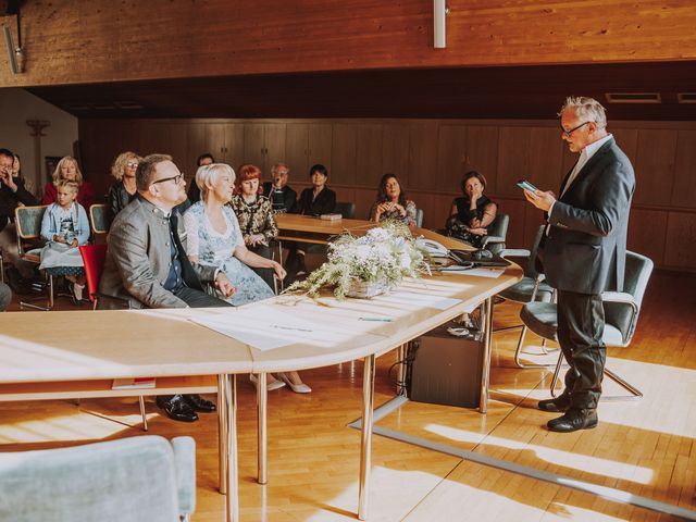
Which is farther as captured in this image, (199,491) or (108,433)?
(108,433)

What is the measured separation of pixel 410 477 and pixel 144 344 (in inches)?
60.5

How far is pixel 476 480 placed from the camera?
3.31 m

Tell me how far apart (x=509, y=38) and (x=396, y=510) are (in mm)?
4917

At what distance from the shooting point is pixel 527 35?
630 centimetres

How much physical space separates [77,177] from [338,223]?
2938 mm

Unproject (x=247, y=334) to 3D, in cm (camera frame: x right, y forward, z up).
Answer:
(-42, 274, -30)

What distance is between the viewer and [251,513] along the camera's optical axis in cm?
295

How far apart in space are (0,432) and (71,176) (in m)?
4.04

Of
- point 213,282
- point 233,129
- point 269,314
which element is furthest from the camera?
point 233,129

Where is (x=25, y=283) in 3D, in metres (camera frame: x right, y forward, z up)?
(-3.62, 7.41, -0.25)

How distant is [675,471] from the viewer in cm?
347

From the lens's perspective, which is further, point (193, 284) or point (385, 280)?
point (193, 284)

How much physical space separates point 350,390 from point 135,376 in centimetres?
240

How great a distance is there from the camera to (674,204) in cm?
944

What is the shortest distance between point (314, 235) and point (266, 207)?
767 millimetres

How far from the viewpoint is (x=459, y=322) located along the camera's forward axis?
16.0 feet

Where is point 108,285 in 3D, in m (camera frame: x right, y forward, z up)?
(-1.40, 3.86, -0.14)

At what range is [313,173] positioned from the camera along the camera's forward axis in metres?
8.28

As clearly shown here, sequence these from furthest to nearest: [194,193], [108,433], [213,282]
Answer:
[194,193] > [213,282] > [108,433]

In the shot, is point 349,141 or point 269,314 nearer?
point 269,314

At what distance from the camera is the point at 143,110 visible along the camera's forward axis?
14008 mm

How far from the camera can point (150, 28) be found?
9.10 meters
